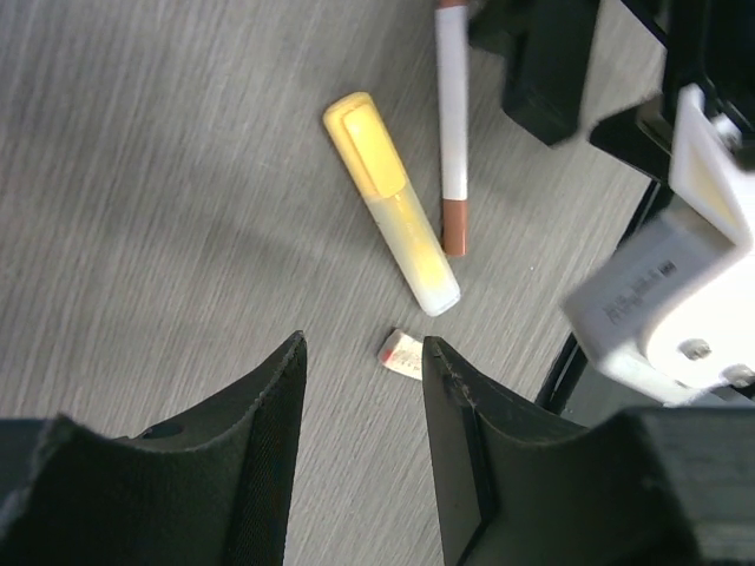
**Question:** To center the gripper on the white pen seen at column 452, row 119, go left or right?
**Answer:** Right.

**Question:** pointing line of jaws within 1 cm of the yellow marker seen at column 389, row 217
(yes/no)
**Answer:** No.

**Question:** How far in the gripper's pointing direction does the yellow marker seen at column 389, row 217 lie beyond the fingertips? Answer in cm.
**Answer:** 8.3 cm.

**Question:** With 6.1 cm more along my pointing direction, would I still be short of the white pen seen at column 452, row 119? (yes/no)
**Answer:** Yes.

